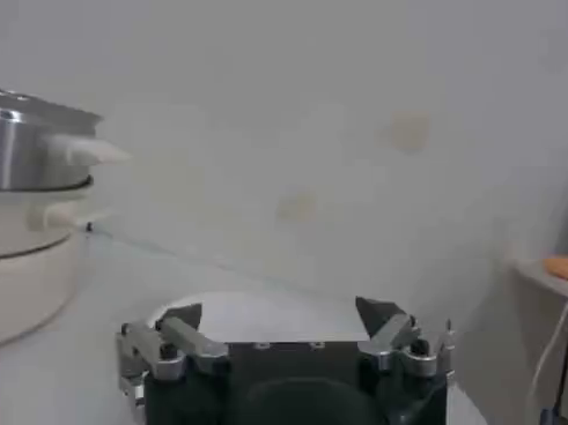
The camera sees point (125, 408) at a depth of 29.9 cm.
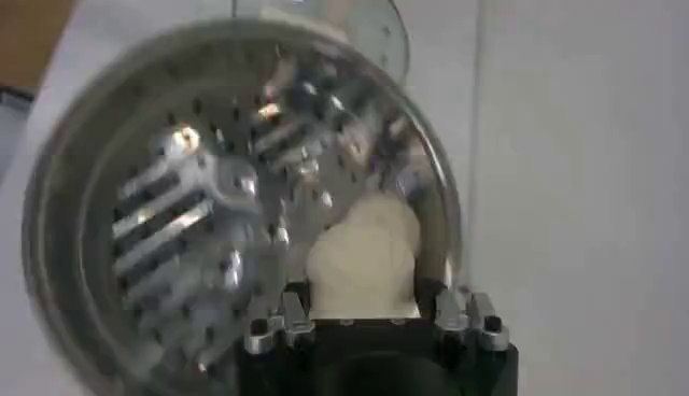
The camera sees point (37, 84) at a depth of 94.2 cm.
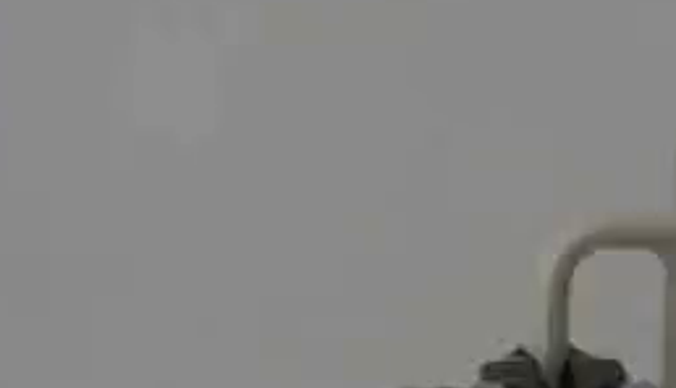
The camera sees point (514, 95) at a depth of 49.3 cm.
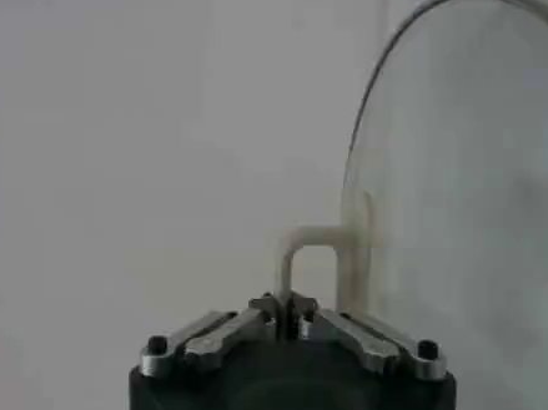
The camera sees point (358, 91) at a depth of 48.7 cm.
